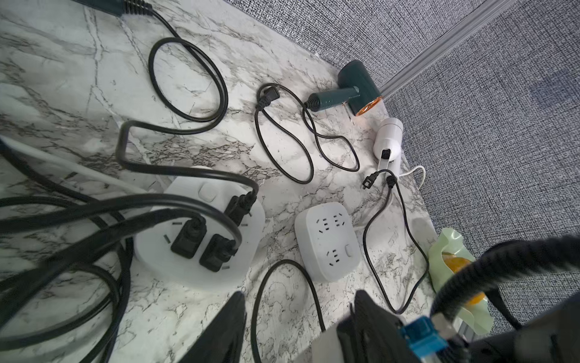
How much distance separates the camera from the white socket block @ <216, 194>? 7.7 inches
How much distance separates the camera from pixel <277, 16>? 17.4 inches
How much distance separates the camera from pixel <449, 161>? 25.3 inches
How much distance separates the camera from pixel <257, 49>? 14.4 inches
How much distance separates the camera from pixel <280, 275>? 9.6 inches
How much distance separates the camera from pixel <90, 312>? 5.5 inches
